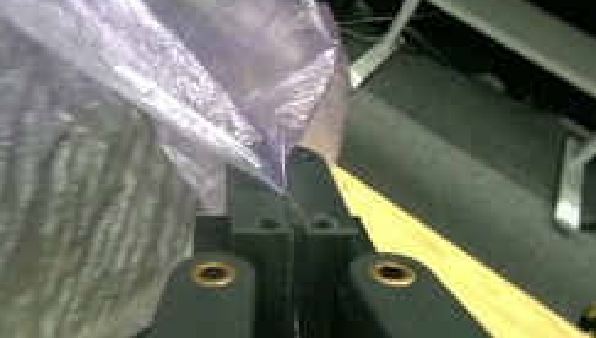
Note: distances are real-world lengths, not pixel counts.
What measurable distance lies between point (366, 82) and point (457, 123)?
1.078 feet

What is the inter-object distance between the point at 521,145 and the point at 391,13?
2.117 feet

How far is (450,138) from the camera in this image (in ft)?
5.808

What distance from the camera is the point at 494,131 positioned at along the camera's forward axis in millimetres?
1896

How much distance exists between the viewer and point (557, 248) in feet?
5.239

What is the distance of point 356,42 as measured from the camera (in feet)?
6.383

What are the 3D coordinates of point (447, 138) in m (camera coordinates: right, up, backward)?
(0.464, 0.099, -1.763)

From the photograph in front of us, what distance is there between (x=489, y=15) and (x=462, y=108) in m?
0.317

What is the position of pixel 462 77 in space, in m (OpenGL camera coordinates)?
(0.600, 0.344, -2.066)

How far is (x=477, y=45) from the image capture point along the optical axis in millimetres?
2044

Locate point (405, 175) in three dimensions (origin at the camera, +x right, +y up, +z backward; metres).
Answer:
(0.297, -0.016, -1.565)

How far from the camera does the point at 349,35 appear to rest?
1.967 metres

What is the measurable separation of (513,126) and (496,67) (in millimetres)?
254

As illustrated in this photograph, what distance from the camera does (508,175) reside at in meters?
1.752

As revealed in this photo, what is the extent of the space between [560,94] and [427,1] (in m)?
0.622

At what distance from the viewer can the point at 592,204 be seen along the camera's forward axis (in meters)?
1.801

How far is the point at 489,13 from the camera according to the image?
5.885ft

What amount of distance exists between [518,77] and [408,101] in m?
0.513
